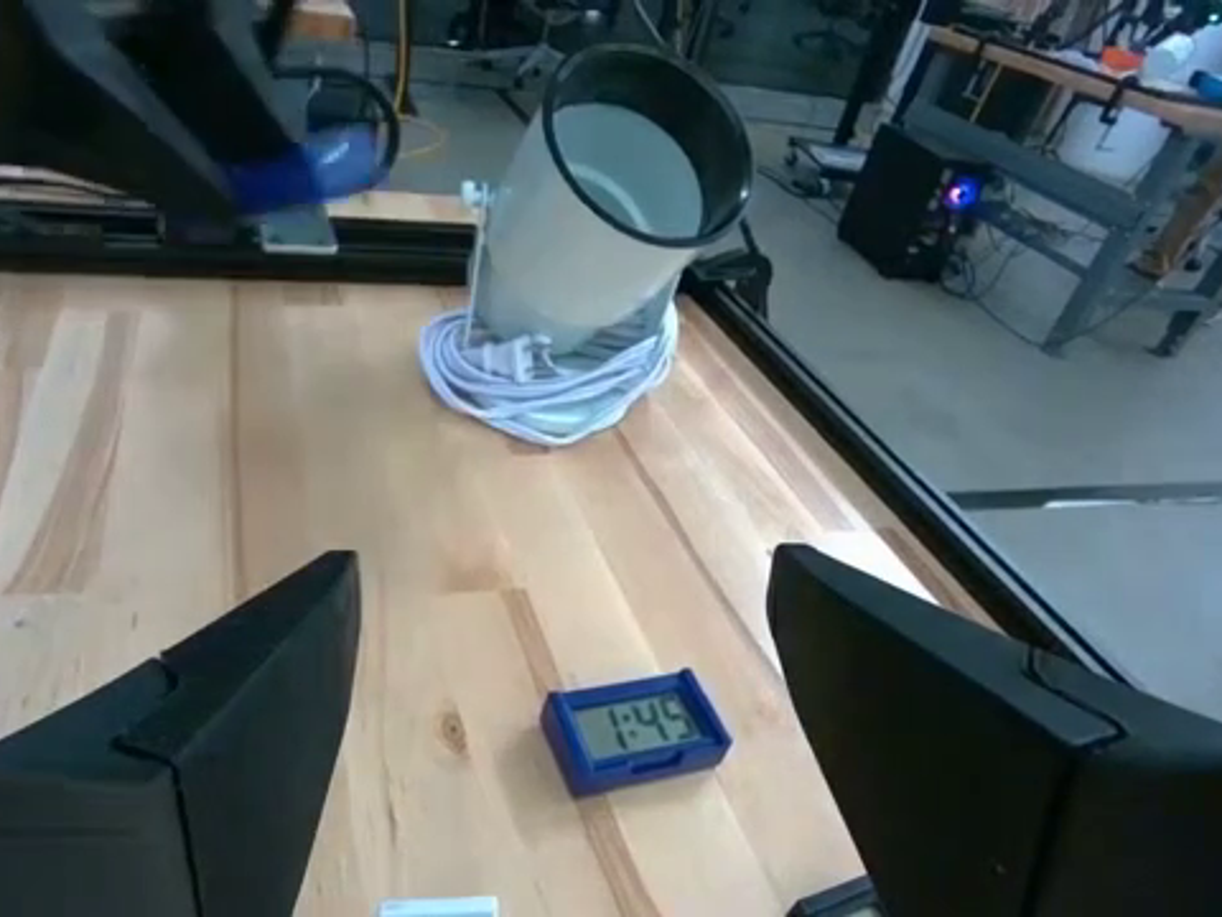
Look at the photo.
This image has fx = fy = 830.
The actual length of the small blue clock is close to 6 centimeters.
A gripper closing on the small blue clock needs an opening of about 4 centimeters.
